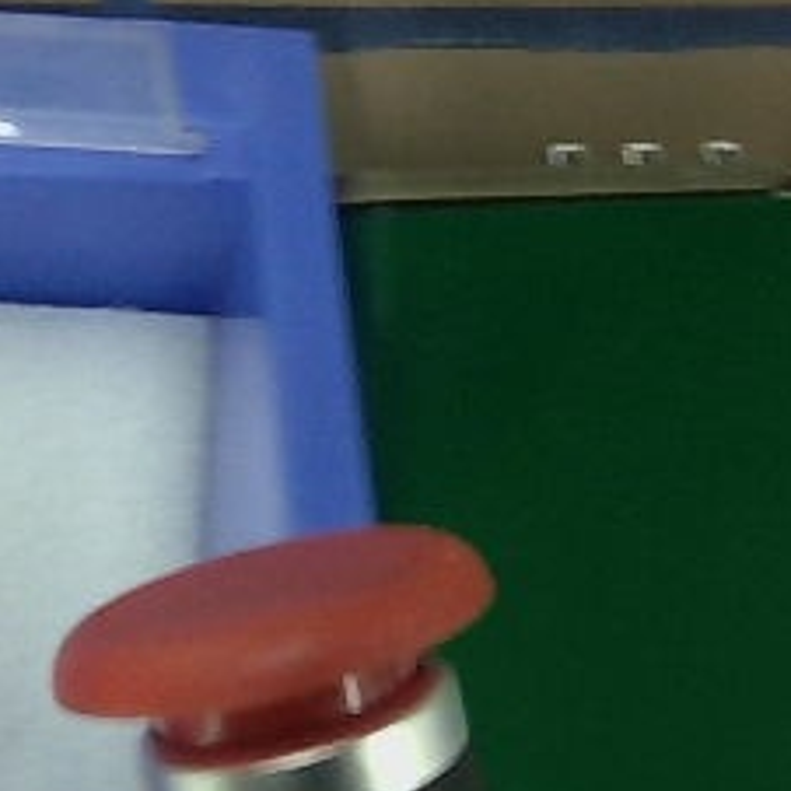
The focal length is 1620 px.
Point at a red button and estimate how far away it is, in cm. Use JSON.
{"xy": [274, 642], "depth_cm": 13.7}
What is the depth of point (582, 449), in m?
0.284
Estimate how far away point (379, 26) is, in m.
0.352
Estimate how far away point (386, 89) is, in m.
0.352
